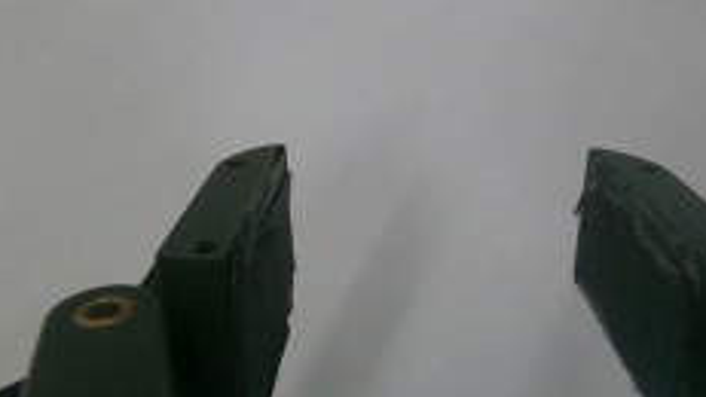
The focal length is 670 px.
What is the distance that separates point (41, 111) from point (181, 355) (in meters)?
0.112

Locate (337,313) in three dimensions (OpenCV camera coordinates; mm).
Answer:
(-3, 27, 157)

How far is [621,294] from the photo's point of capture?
95 millimetres

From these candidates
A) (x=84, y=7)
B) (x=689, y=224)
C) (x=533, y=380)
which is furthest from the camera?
(x=84, y=7)

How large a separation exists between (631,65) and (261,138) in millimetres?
102

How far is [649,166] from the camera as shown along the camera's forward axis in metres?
0.100

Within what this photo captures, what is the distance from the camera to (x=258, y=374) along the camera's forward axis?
8.6cm

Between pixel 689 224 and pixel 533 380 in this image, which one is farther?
pixel 533 380

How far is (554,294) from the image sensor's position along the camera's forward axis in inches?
6.32

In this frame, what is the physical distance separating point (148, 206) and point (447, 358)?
80 millimetres

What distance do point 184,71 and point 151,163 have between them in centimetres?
2.5

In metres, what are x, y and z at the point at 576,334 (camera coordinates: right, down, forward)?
(0.055, 0.033, 0.158)

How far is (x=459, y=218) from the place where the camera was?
16.5 centimetres

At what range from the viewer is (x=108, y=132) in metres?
0.166

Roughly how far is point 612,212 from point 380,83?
0.088 meters

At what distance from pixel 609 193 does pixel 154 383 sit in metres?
0.070

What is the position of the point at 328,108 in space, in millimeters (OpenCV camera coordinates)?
(-6, -23, 171)

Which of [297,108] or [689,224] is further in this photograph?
[297,108]

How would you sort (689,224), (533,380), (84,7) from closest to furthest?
(689,224) → (533,380) → (84,7)

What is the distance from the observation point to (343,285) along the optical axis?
159mm

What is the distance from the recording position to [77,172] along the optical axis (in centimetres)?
16.3

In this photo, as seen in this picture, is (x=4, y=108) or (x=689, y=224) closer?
(x=689, y=224)

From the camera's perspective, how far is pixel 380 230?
16.3 cm
